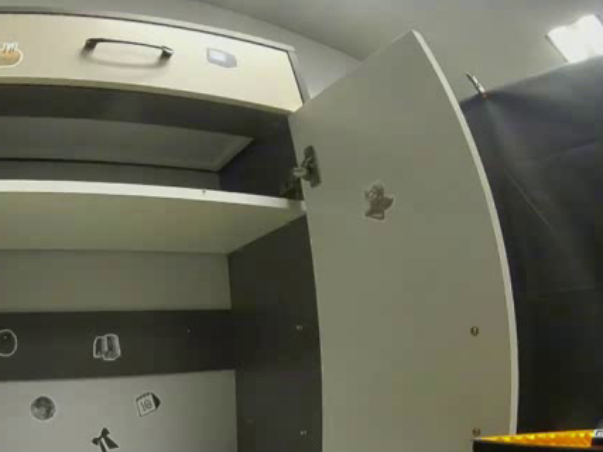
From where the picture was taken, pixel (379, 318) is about 47.9 centimetres away.
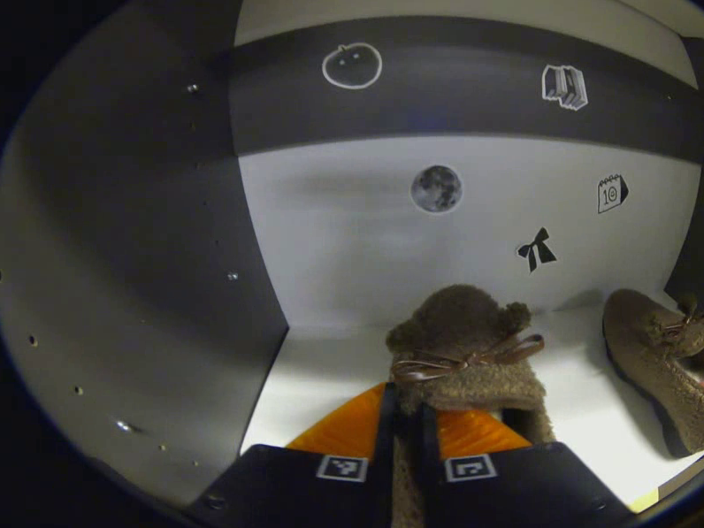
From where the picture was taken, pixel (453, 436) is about 8.3 centimetres away.
